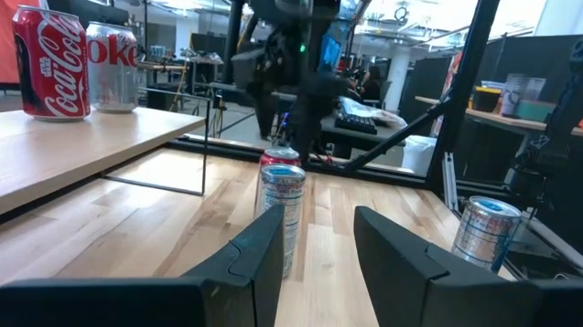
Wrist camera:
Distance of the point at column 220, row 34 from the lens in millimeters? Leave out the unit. 3970
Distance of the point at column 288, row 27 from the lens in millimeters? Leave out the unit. 383
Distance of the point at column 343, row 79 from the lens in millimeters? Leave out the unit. 389
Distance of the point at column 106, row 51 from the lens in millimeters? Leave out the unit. 413
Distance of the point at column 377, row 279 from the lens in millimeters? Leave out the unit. 83
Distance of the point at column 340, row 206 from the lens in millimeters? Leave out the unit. 595
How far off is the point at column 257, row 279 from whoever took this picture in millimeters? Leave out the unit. 62
